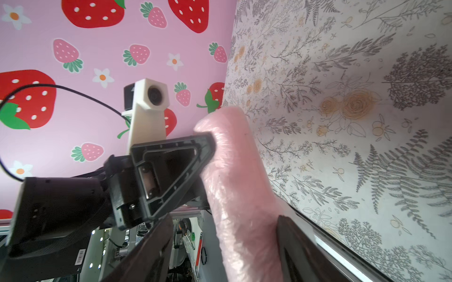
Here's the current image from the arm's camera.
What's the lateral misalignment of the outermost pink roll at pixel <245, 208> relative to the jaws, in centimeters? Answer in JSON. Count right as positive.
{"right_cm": 1.4}
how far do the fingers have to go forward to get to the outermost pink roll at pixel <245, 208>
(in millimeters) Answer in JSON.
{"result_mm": 10}
